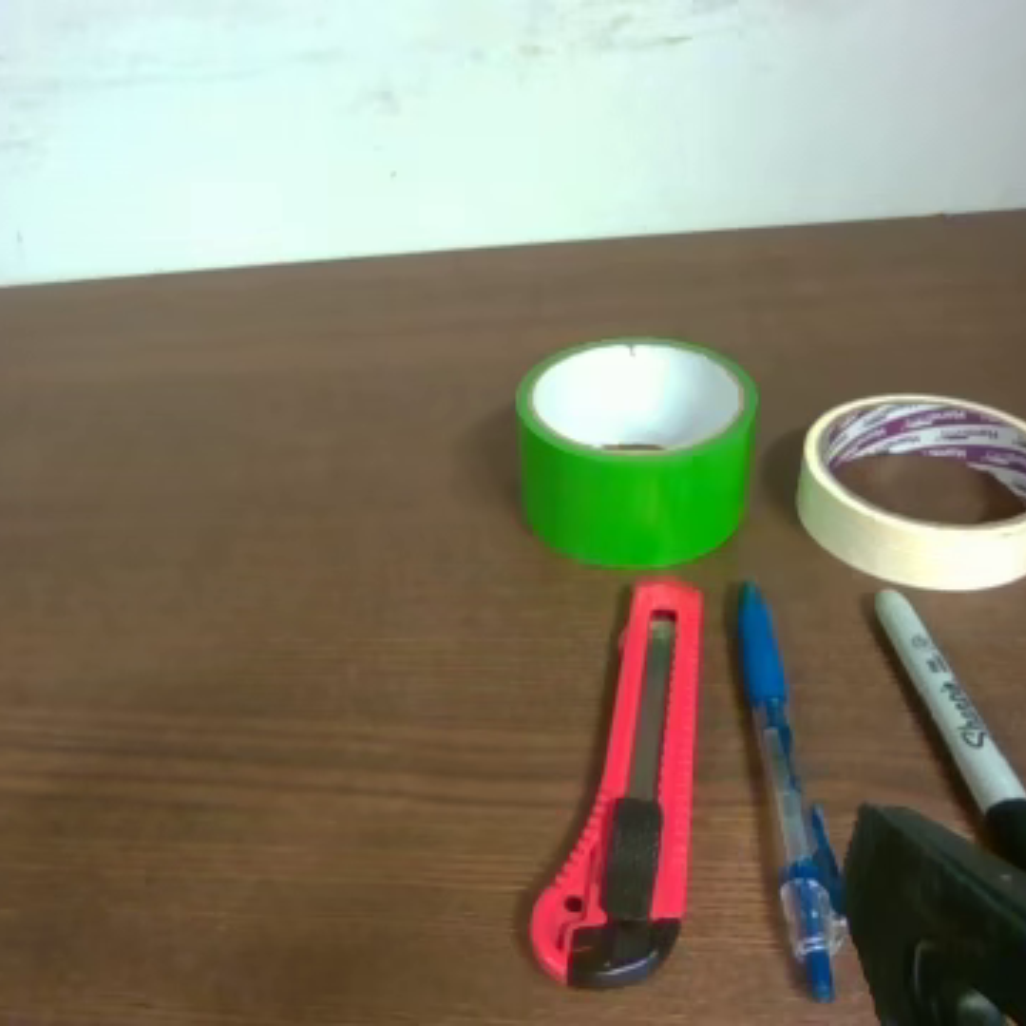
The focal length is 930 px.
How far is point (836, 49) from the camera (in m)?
0.514
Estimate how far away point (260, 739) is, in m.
0.307
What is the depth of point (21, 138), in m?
0.587
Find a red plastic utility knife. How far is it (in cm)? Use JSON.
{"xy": [611, 902], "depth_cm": 24.0}
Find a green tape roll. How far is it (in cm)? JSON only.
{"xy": [636, 403], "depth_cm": 39.7}
